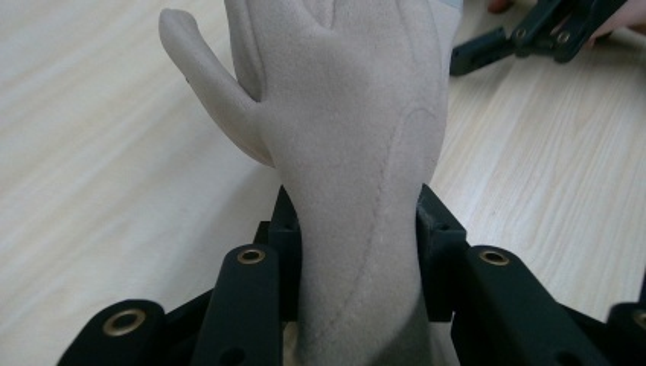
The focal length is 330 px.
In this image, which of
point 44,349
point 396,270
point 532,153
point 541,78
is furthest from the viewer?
point 541,78

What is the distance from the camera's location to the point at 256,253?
0.076 m

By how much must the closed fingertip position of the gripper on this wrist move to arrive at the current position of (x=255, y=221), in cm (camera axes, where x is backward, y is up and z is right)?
(-6.8, -1.4, -4.7)

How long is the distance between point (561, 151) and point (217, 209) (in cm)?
22.9

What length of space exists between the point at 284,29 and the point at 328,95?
23 millimetres

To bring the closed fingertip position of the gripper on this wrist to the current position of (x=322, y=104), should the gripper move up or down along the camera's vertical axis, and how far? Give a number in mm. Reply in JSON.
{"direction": "up", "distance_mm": 29}

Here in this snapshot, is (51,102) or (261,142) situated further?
(51,102)

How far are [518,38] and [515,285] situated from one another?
19.2 cm

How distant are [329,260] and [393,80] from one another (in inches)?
2.03

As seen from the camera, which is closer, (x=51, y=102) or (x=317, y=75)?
(x=317, y=75)

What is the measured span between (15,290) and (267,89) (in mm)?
162

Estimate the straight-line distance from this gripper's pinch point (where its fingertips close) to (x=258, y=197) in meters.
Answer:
0.087

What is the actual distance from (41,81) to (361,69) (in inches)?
8.20

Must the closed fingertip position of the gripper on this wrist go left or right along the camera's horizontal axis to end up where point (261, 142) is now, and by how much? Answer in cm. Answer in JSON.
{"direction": "left", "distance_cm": 2.8}

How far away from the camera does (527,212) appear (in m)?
0.206

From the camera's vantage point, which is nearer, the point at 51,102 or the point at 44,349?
the point at 44,349

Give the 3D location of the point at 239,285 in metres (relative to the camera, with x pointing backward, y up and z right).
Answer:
(-0.064, -0.020, -0.016)

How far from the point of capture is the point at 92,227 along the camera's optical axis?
16.9cm

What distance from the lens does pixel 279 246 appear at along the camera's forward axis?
80 mm

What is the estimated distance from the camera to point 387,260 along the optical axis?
78 mm

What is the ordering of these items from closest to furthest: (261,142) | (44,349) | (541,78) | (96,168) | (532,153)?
1. (261,142)
2. (44,349)
3. (96,168)
4. (532,153)
5. (541,78)

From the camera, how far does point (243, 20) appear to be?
0.095 m

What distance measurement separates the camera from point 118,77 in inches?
7.95

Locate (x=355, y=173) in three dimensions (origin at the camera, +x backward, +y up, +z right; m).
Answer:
(-0.084, 0.003, 0.008)

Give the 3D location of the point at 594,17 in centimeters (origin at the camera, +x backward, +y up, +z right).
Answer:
(-18.7, 9.4, 15.5)

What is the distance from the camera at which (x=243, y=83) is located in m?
0.108

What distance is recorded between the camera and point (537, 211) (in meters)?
0.207
